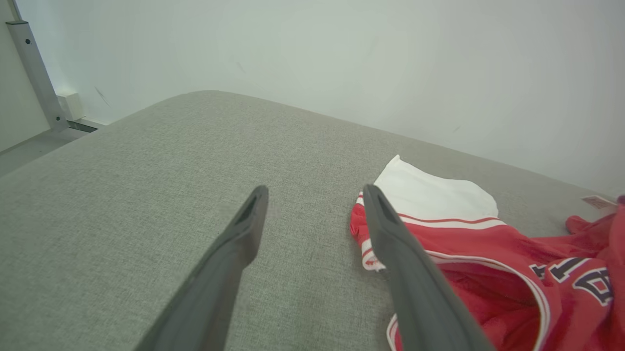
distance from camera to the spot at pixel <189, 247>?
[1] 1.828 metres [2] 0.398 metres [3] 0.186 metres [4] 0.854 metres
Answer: 3
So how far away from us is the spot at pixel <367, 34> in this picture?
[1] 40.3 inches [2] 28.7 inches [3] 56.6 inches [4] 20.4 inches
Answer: 4
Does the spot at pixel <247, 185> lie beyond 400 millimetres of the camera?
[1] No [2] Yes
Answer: 1
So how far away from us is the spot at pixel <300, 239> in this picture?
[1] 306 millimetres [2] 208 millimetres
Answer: 2
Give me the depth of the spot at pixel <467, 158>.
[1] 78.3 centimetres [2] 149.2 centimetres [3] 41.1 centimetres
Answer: 3
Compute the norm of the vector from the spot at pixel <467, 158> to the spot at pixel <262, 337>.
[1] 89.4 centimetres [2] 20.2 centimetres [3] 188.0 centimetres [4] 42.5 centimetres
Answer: 4
